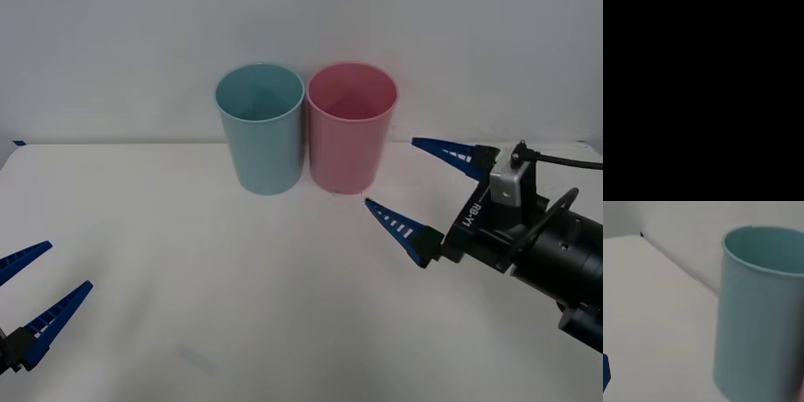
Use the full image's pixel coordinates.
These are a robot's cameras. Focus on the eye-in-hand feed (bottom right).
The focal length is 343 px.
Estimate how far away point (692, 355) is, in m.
0.567
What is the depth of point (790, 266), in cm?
52.8
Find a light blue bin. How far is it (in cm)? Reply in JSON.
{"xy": [768, 332], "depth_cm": 41.5}
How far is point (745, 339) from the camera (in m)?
0.433
